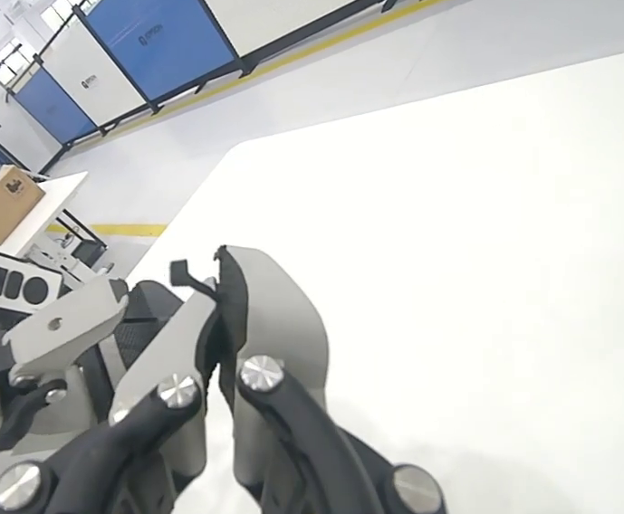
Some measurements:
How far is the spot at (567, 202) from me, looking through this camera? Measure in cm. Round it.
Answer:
32 cm.
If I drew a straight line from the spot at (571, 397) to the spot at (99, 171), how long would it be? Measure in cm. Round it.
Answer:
428 cm.
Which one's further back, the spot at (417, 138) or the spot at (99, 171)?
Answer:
The spot at (99, 171).
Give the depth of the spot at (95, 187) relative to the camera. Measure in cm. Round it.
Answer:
349 cm.
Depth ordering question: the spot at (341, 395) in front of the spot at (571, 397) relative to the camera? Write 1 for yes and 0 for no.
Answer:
0
